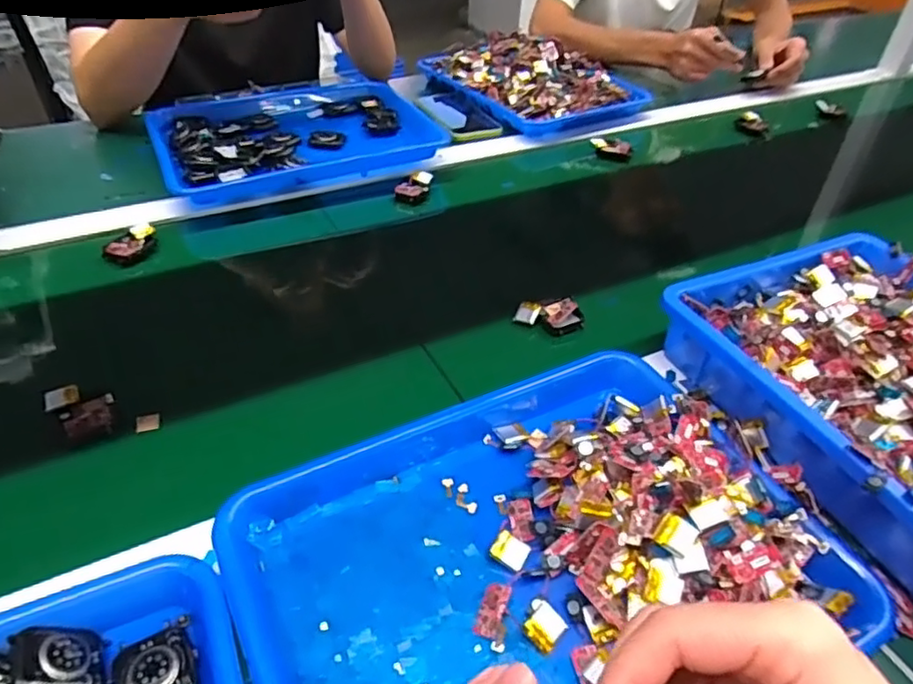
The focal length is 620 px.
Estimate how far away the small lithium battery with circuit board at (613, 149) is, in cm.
85.1
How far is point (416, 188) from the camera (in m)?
0.727
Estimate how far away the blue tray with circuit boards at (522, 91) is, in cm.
98.1
